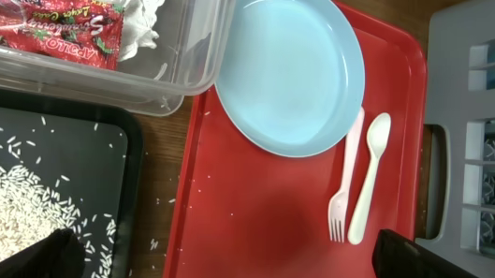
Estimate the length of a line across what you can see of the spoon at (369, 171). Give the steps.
Actual size ≈ 15.7 cm
Edge pixels: (354, 244), (382, 113)
Apparent size = sqrt((382 - 354)^2 + (244 - 113)^2) = 134 px
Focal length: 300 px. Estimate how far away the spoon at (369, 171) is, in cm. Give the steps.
Depth = focal length * actual size / apparent size = 300 * 15.7 / 134 = 35.1 cm
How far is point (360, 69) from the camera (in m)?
0.343
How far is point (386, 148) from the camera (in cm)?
37.9
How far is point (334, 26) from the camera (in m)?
0.340
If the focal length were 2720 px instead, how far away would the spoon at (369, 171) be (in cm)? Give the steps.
Depth = focal length * actual size / apparent size = 2720 * 15.7 / 134 = 318.7 cm
